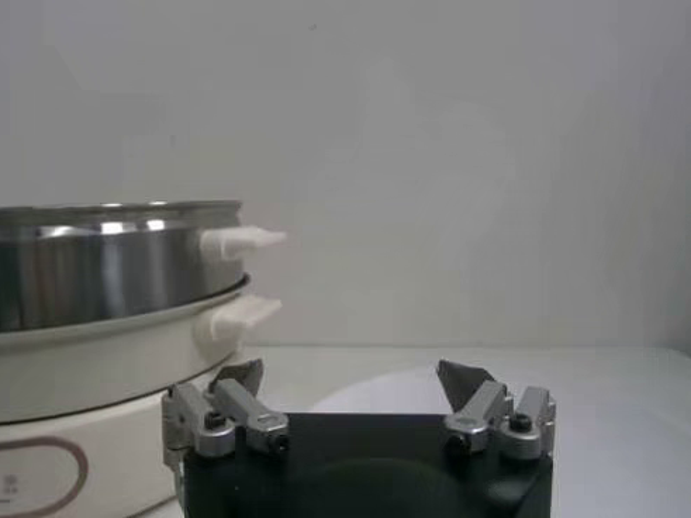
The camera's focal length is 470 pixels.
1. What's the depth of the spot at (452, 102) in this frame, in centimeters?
66 cm
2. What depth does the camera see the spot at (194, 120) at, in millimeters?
701 mm
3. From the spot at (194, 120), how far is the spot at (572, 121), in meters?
0.54 m
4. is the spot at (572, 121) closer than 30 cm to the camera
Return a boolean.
false
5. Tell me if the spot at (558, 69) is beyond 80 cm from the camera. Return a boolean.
false
